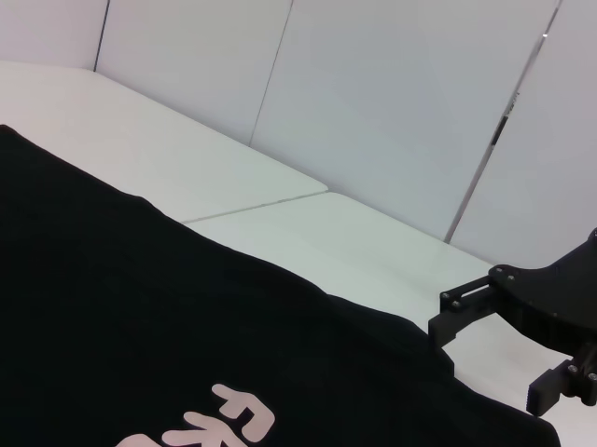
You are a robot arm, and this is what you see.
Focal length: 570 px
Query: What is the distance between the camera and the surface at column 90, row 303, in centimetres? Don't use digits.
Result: forty centimetres
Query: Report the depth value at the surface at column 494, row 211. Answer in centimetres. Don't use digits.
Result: eighty-one centimetres
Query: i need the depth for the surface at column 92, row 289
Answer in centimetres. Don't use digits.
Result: forty-two centimetres
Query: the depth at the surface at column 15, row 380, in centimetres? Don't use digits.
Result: thirty-two centimetres
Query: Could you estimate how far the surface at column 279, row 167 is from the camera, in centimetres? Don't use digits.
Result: ninety-three centimetres
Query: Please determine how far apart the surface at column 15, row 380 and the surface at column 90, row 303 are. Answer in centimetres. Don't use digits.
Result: nine centimetres
